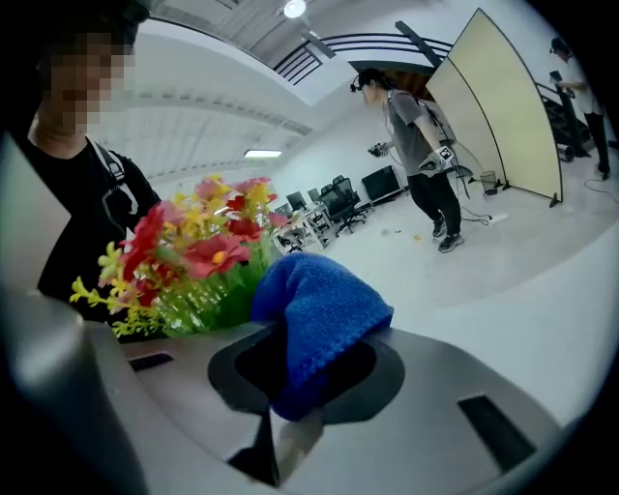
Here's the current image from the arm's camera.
Input: From the viewpoint of this shot, is point (279, 183) under 900 cm away?
A: No
B: Yes
Output: B
Input: Could you estimate how far point (316, 163) is from the camera?
A: 213 cm
B: 386 cm
C: 1269 cm
D: 700 cm
Output: B
Input: For this image, determine the depth of point (323, 135).
A: 1338 cm
B: 680 cm
C: 2632 cm
D: 346 cm
Output: D
